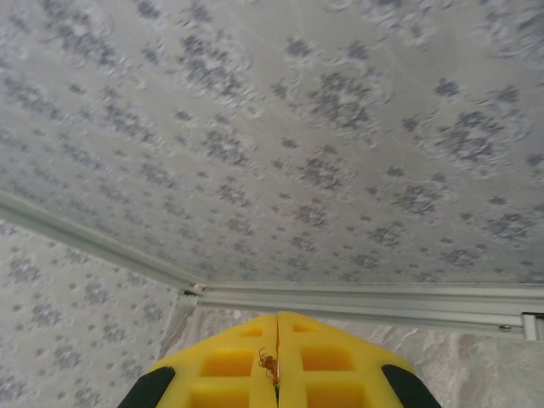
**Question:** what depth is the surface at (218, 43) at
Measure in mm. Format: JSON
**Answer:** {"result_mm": 192}

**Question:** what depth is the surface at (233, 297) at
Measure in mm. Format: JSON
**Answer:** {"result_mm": 655}

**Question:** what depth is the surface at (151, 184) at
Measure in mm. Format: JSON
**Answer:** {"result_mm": 382}

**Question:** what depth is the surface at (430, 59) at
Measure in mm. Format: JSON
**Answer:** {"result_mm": 172}

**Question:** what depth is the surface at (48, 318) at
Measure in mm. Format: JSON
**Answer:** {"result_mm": 579}

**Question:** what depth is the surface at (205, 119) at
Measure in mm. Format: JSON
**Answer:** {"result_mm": 256}

